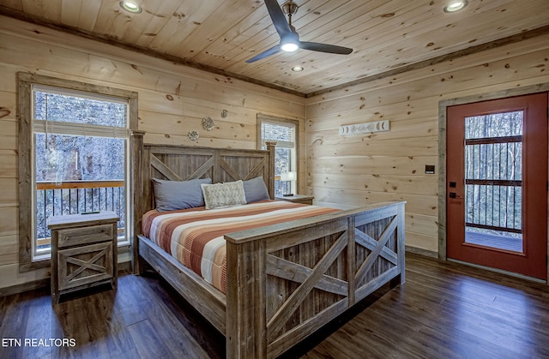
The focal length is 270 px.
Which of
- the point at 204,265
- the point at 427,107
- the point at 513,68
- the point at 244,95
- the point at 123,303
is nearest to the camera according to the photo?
the point at 204,265

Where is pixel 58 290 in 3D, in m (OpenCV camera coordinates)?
(-2.00, 1.03, 2.48)

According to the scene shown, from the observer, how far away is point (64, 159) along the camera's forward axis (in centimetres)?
300

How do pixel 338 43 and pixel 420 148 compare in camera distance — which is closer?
pixel 338 43

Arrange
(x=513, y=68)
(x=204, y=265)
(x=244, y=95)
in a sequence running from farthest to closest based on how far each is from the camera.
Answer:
1. (x=244, y=95)
2. (x=513, y=68)
3. (x=204, y=265)

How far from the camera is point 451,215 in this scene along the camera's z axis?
3580mm

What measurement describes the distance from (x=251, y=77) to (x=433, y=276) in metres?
3.88

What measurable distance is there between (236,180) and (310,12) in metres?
2.45

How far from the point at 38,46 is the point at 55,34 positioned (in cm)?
22

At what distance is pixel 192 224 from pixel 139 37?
7.66 feet

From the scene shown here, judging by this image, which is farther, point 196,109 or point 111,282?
point 196,109

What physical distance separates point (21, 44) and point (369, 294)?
414 cm

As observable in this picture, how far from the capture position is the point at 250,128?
4.59m

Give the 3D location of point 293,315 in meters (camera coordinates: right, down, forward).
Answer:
(0.13, 0.90, 1.77)

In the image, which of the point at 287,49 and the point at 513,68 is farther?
the point at 513,68

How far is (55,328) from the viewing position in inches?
83.3

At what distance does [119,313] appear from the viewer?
91.7 inches

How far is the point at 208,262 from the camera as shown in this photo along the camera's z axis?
1846 millimetres

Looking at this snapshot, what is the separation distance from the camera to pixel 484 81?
328 centimetres

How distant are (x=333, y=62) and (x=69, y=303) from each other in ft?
13.7

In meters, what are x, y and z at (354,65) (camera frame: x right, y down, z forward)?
(1.18, -1.68, 3.95)

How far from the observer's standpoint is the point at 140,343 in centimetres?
194

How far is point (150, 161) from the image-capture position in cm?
336
